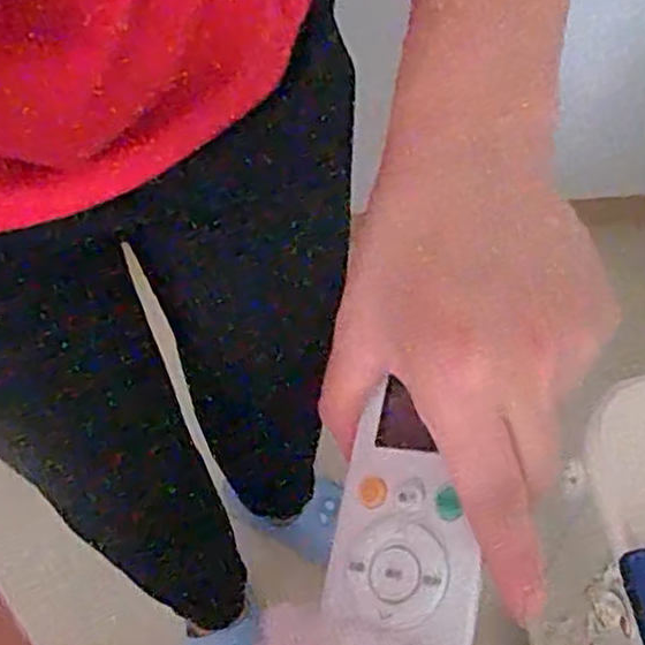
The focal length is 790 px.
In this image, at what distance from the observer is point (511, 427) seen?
0.682ft

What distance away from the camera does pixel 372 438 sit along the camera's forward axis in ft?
0.801

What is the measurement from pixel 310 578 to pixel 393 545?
0.100 ft

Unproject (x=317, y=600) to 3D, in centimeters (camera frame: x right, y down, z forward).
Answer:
(-0.2, 8.5, 23.5)

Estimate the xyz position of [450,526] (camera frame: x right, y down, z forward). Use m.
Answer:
(0.037, 0.059, 0.221)

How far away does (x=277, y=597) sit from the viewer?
241 mm

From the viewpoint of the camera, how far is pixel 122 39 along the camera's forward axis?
1.156ft

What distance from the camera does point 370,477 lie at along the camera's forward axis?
0.787ft

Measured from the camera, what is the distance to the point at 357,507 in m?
0.238

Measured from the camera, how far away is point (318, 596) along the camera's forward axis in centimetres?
23.5

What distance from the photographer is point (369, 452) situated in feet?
0.798

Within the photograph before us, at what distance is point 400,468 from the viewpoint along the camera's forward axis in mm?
235

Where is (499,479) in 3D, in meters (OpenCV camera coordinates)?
(0.048, 0.043, 0.209)
